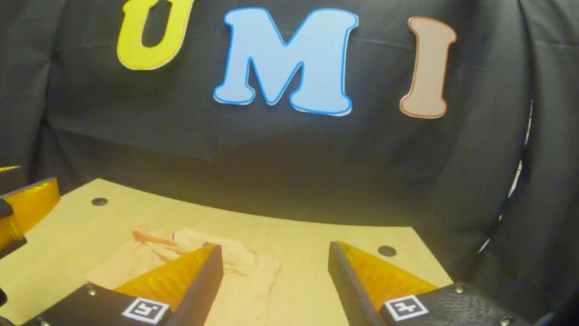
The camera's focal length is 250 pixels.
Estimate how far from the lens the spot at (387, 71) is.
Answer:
0.517 m
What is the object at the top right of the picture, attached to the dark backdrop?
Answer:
A decorative letter I
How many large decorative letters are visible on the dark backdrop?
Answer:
Three letters
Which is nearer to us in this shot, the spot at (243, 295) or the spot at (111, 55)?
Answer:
the spot at (243, 295)
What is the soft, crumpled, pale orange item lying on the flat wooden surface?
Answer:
A piece of fabric
